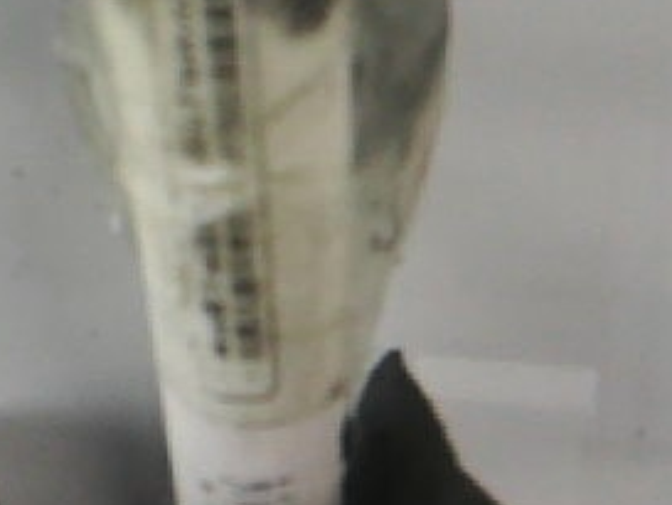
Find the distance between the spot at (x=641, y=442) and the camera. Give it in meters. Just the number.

0.138

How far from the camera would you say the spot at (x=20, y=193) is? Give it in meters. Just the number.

0.105

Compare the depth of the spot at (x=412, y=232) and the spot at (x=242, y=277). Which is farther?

spot at (x=412, y=232)

